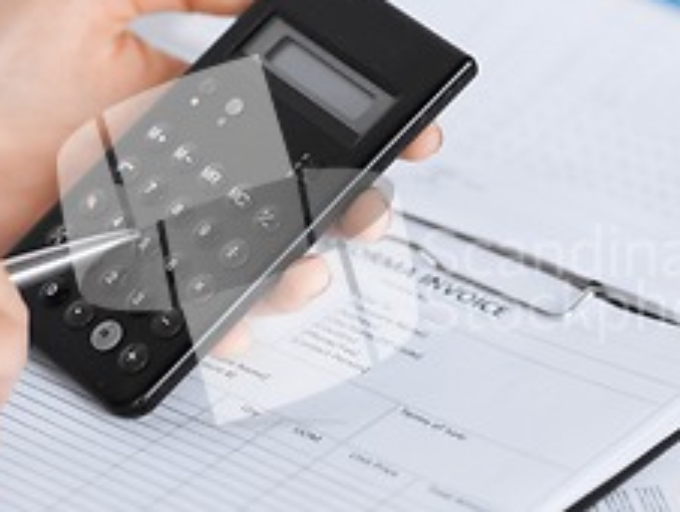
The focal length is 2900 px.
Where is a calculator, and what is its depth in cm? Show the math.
Pixel: (236, 176)
Edge pixels: (55, 362), (392, 7)
Span in the image = √((392 - 55)² + (362 - 7)²) = 489 px
Physical span ≈ 13.0 cm
Distance = focal length × physical span / span in the image = 2900 × 13.0 / 489 = 77.1 cm
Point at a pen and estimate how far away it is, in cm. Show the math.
Pixel: (61, 257)
Edge pixels: (7, 275), (139, 230)
Span in the image = √((139 - 7)² + (275 - 230)²) = 139 px
Physical span ≈ 3.7 cm
Distance = focal length × physical span / span in the image = 2900 × 3.7 / 139 = 77.2 cm
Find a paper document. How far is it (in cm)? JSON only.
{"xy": [564, 34], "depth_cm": 90.2}
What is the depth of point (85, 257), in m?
0.77
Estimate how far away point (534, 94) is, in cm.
88.0
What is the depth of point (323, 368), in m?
0.77
